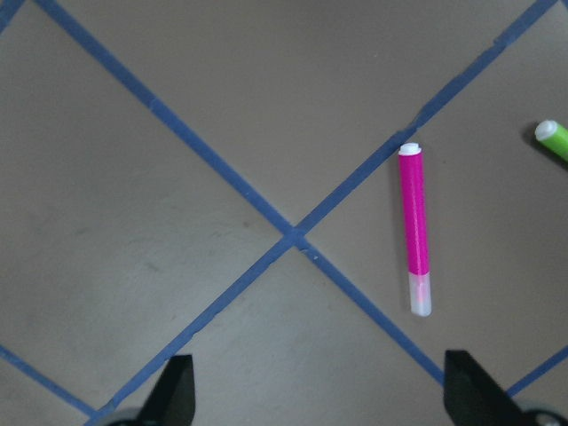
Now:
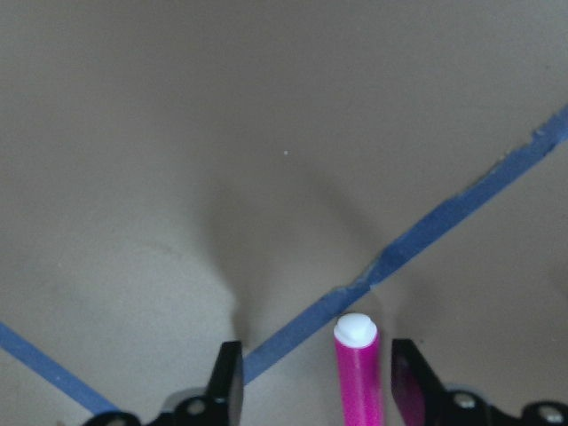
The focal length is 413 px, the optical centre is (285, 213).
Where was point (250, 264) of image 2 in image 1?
[354, 118]
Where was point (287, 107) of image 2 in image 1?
[375, 32]
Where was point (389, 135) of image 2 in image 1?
[424, 44]
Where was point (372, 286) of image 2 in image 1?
[417, 128]
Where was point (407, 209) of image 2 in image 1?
[434, 83]
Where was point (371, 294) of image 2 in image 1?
[417, 133]
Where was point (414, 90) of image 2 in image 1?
[435, 20]
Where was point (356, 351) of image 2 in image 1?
[412, 158]
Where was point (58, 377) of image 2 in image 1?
[246, 193]
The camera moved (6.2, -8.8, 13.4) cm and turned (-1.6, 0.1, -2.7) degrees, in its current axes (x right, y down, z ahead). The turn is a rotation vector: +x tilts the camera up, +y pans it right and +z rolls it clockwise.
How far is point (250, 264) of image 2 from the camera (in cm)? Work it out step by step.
Same point in image 1: (354, 118)
Lens distortion: small
Without the rotation = (354, 118) rotated by (1.6, -0.1, 2.7) degrees = (358, 109)
Shift in y = 109 - 264 = -155 px
Pixels from centre = 109 - 213 = -104 px
Depth = (focal length × move down - pixels from centre × move ahead) / shift = (413 × (-8.8) - (-104) × 13.4) / (-155) = (-3634.4 - (-1393.6)) / (-155) = -2240.8 / (-155) = 14.5 cm
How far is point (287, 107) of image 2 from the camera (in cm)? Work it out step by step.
Same point in image 1: (375, 32)
Lens distortion: small
Without the rotation = (375, 32) rotated by (1.6, -0.1, 2.7) degrees = (384, 23)
Shift in x = 384 - 287 = 97 px
Pixels from centre = 384 - 285 = 99 px
Depth = (focal length × move right - pixels from centre × move ahead) / shift = (413 × 6.2 - 99 × 13.4) / 97 = (2560.6 - 1326.6) / 97 = 1234 / 97 = 12.7 cm
